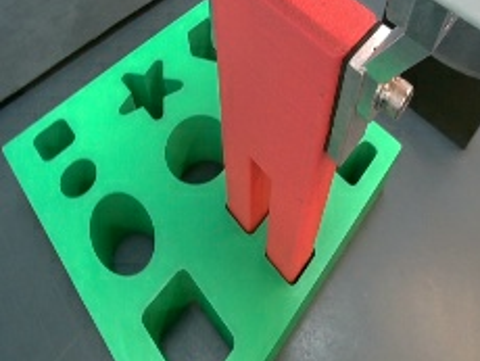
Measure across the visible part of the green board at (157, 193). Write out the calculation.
Physical span ≈ 23.3 cm
Edge pixels: (48, 115), (307, 301)
Span in pixels = √((307 - 48)² + (301 - 115)²) = 319 px
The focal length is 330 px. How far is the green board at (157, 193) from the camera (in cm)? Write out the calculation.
Depth = focal length · physical span / span in pixels = 330 · 23.3 / 319 = 24.1 cm
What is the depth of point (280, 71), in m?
0.125
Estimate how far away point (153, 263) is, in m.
0.214
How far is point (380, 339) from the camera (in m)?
0.243
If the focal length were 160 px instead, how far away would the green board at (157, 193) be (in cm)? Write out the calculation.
Depth = focal length · physical span / span in pixels = 160 · 23.3 / 319 = 11.7 cm
